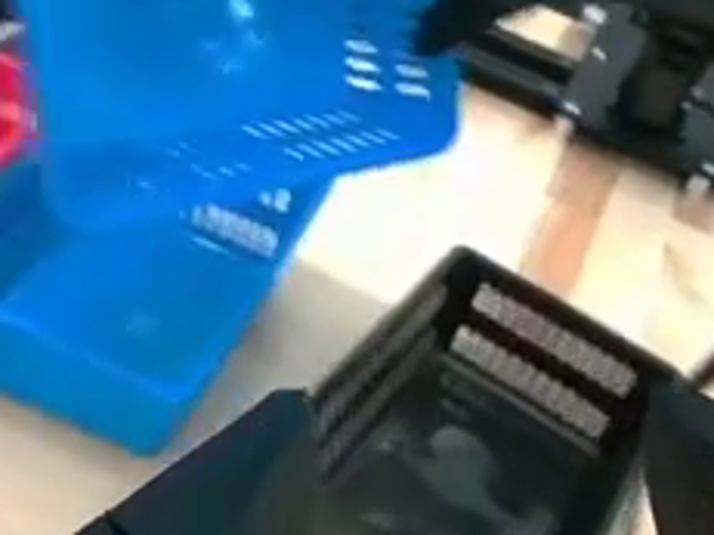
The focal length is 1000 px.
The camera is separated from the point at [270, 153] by 34.7 cm.
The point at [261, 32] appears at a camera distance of 34.0 cm.
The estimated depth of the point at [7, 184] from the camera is 40.3 cm.
